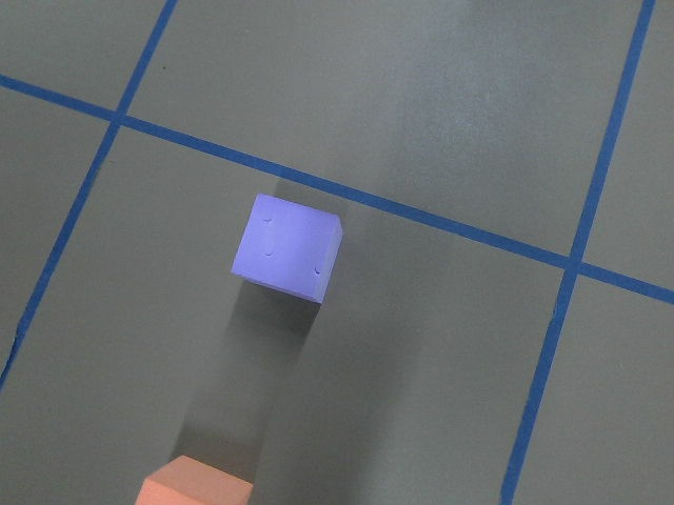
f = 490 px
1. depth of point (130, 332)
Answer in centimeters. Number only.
39.6
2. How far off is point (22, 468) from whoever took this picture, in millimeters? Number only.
384
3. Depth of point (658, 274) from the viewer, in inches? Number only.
14.8
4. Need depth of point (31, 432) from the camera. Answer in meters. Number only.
0.388
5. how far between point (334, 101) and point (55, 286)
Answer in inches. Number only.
11.2
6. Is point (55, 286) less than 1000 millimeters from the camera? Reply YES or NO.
YES
